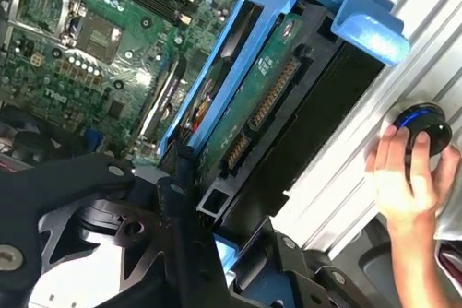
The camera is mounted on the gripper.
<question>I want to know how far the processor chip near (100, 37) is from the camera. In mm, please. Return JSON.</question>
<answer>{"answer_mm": 394}</answer>
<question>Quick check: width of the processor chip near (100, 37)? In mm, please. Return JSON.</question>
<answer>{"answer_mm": 42}</answer>
